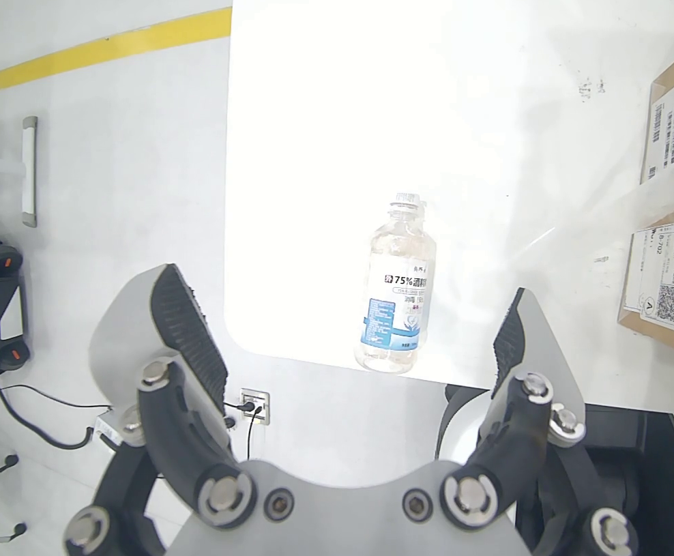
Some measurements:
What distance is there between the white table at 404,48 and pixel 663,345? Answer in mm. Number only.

406

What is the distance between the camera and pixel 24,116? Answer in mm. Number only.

1397

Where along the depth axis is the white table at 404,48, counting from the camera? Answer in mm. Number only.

343

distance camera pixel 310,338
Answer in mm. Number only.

407

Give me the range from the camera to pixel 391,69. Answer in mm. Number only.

350

